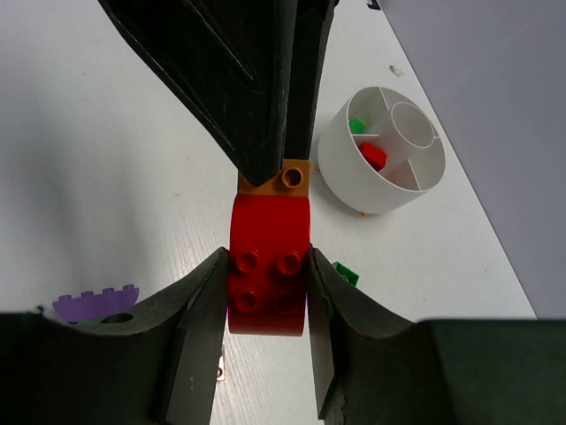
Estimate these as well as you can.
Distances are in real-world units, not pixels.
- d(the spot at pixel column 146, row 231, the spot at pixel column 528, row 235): 55 cm
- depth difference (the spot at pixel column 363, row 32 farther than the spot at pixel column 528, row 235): 10 cm
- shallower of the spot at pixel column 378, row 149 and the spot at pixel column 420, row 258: the spot at pixel column 378, row 149
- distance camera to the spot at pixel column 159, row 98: 41 cm
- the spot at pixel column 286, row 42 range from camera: 11 cm
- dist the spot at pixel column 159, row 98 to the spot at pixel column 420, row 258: 40 cm
